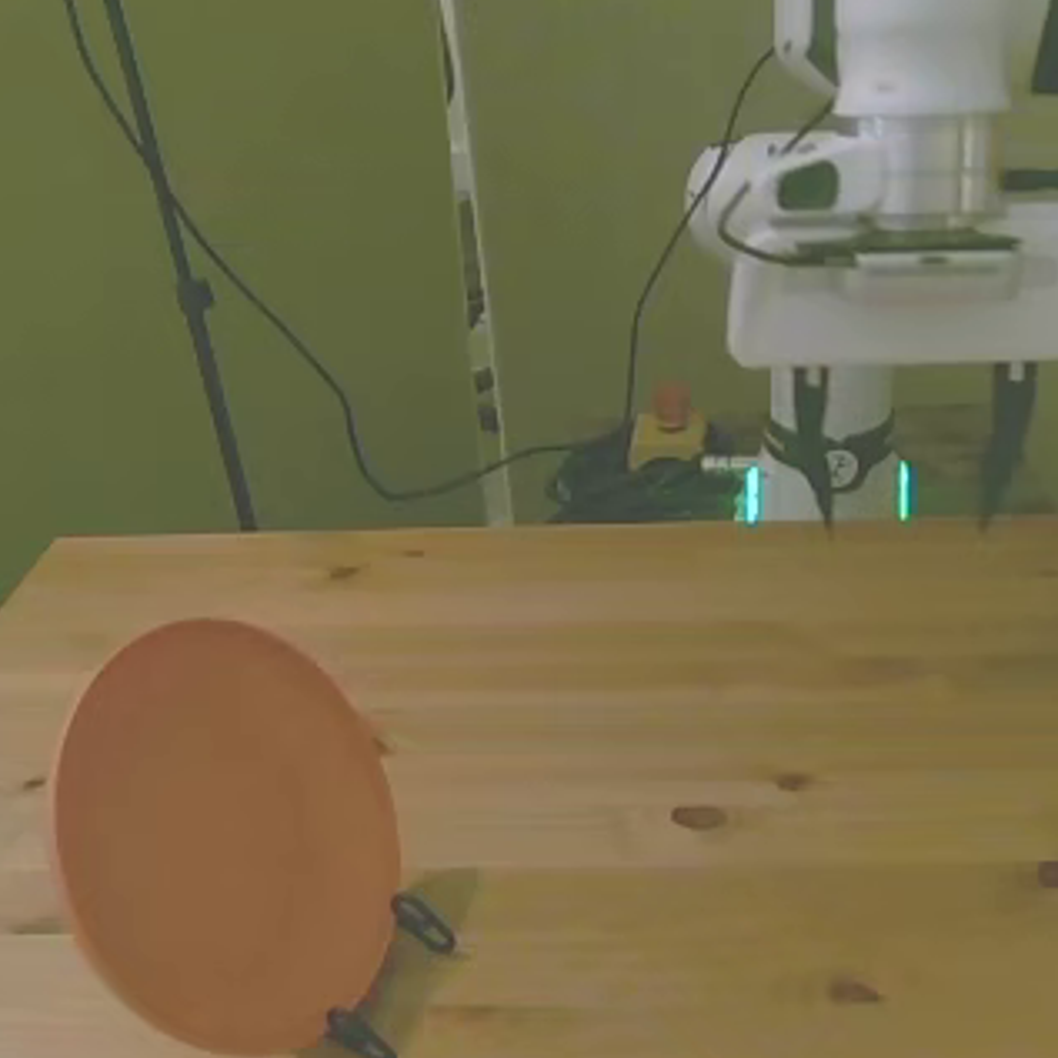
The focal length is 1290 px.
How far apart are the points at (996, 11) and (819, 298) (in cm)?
15.8
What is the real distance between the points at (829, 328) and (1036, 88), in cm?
18.1
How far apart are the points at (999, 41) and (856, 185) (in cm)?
9.2
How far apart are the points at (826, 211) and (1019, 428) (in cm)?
16.7
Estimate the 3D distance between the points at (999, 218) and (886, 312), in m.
0.073
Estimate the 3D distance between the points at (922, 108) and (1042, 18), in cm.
11.5
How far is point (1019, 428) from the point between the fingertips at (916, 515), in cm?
7.7
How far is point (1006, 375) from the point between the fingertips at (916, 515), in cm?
9.7
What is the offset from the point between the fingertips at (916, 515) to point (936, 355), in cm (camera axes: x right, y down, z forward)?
-0.2, -8.2, -5.9
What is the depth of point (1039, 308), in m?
0.683
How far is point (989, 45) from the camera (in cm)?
61.5
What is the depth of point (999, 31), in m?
0.614
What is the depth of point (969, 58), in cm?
61.6
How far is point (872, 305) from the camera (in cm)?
68.9
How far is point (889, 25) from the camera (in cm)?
61.3
